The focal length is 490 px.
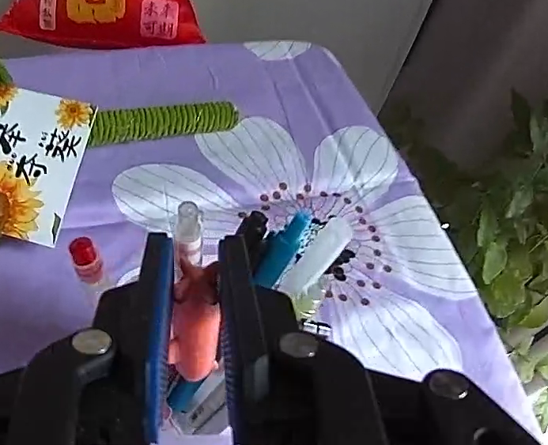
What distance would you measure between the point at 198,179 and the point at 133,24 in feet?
0.604

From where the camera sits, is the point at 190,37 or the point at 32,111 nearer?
the point at 32,111

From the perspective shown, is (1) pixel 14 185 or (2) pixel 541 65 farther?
(2) pixel 541 65

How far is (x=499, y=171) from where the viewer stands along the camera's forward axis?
1.762 feet

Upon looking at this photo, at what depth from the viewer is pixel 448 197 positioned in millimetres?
633

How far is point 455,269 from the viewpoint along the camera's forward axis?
346 mm

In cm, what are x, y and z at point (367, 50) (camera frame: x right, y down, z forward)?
(17.2, -29.6, 81.2)

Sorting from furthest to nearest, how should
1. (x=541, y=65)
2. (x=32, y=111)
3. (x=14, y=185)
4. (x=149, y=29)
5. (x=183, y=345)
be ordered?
1. (x=541, y=65)
2. (x=149, y=29)
3. (x=32, y=111)
4. (x=14, y=185)
5. (x=183, y=345)

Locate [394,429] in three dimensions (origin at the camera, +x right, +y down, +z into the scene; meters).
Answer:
(0.021, 0.036, 0.077)

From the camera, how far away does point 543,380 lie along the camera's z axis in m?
0.524

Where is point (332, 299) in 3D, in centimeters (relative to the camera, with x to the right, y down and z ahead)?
(3.8, 5.0, 30.9)

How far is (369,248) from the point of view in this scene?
1.115 ft

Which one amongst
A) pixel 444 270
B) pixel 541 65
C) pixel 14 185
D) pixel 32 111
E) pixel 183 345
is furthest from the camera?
pixel 541 65

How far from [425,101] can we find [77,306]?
0.831m

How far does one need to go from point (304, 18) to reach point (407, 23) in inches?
8.67

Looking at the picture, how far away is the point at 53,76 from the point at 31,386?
1.107 feet

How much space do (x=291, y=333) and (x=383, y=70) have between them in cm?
87.0

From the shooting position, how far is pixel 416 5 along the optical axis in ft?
2.498

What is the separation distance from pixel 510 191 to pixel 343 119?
24.6cm

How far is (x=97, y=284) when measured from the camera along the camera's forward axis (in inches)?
5.75

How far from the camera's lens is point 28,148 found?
275 mm

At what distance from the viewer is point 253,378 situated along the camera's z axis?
8.1 cm

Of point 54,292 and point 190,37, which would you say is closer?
point 54,292
